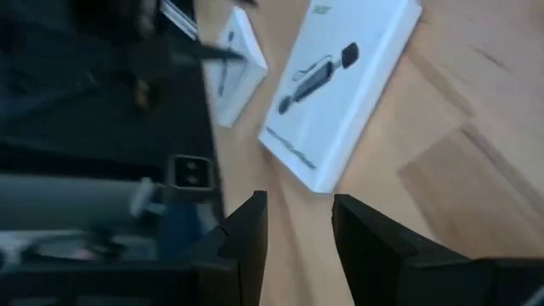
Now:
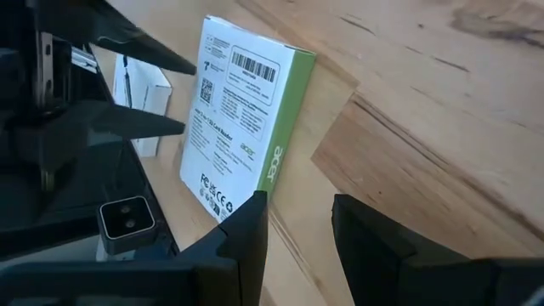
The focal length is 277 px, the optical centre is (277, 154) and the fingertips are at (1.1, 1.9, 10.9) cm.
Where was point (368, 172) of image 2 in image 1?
[458, 199]
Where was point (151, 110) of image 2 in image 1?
[238, 94]
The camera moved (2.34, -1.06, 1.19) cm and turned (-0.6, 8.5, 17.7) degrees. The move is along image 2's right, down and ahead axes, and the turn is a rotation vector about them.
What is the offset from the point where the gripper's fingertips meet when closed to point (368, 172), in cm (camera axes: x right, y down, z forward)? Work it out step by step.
Same point in image 1: (458, 199)
Lens distortion: small
Corrected for the turn = (458, 199) rotated by (0.6, -8.5, -17.7) degrees = (409, 146)
Shift in x = 409 - 368 = 41 px
Pixels from centre = 409 - 277 = 132 px
Depth = (focal length · move right - pixels from centre · move ahead) / shift = (277 · 2.34 - 132 · 1.19) / 41 = (648.18 - 157.08) / 41 = 491.1 / 41 = 12.0 cm
Right of the camera = (x - centre x) · depth / focal length = (368 - 277) · 12.0 / 277 = 3.9 cm
Down from the camera = (y - centre y) · depth / focal length = (172 - 154) · 12.0 / 277 = 0.8 cm
From the fingertips = (right, down, depth) - fingertips = (3.9, 0.8, 12.0) - (1.1, 1.9, 10.9) = (2.8, -1.1, 1.1) cm
If I closed now, would that point be between the fingertips? maybe
